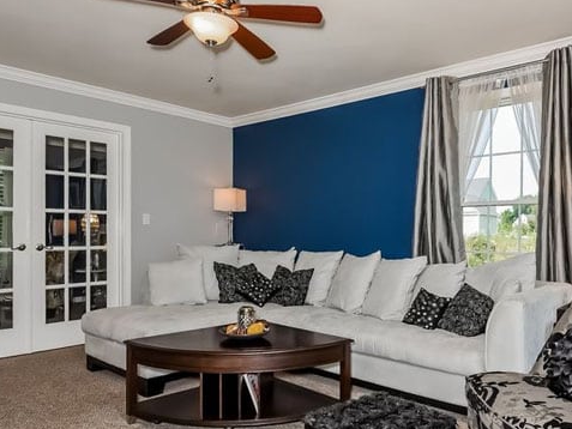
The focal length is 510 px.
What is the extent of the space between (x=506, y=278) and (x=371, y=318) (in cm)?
109

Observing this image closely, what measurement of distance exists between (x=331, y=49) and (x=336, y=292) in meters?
1.97

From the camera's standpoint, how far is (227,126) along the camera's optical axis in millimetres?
6450

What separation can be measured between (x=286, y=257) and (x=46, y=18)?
2.67 meters

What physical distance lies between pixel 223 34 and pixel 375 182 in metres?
2.68

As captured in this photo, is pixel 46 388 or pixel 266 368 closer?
pixel 266 368

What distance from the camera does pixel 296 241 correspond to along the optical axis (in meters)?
5.71

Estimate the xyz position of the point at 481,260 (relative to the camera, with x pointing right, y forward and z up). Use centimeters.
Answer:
(167, 419, -39)

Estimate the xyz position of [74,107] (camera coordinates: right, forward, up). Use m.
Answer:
(-1.99, 5.28, 1.02)

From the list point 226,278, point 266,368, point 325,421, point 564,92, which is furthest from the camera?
point 226,278

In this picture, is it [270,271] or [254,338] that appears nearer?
[254,338]

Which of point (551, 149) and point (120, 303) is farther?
point (120, 303)

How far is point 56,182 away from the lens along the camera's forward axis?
17.0ft

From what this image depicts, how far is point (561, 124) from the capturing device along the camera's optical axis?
3.52 meters

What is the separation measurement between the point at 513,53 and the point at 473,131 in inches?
26.5

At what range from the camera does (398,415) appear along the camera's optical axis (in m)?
1.88

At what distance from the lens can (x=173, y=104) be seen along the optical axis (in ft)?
19.3

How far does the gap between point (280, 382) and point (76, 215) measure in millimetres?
2921

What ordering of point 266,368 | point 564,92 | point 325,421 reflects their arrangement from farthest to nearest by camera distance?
point 564,92
point 266,368
point 325,421

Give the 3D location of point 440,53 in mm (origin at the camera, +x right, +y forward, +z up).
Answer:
(1231, 3981, 1274)

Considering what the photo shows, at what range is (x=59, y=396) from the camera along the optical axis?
367 cm

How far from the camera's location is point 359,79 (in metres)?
4.74

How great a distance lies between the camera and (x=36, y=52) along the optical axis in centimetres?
438
